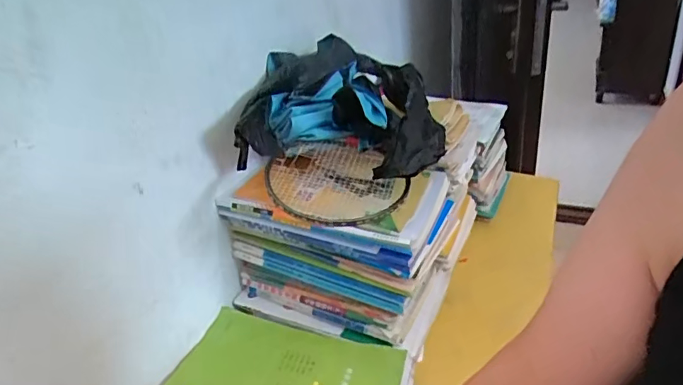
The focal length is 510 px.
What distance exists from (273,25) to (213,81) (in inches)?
7.36

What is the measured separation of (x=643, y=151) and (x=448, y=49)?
1897mm

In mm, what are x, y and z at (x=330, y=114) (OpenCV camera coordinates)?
(-17, -123, 801)

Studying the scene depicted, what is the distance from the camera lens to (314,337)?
74.1 centimetres

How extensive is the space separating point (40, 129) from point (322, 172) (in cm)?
34.9

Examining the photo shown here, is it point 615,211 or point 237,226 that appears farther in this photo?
point 237,226

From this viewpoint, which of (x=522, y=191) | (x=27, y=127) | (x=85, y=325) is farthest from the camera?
(x=522, y=191)

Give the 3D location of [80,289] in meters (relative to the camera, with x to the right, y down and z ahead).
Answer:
(-0.290, 0.108, 0.566)

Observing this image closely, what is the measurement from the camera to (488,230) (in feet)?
4.237

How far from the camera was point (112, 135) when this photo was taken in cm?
55.5

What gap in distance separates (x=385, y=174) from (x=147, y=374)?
39.8 centimetres

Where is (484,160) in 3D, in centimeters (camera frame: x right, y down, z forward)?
(29.5, -6.6, 105.0)

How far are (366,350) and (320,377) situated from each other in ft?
0.245

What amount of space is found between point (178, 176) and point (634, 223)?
551mm

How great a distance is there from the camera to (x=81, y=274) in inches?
22.29

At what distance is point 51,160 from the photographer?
0.504 metres

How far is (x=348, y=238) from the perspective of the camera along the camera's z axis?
667 millimetres

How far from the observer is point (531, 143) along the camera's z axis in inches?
58.18

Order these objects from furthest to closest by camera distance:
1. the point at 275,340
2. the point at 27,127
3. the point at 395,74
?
the point at 395,74 > the point at 275,340 > the point at 27,127

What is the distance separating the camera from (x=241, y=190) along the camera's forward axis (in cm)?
76.3

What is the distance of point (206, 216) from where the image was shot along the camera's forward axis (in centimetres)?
73.3

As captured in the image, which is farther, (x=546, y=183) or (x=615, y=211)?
(x=546, y=183)

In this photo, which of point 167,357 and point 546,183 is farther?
point 546,183
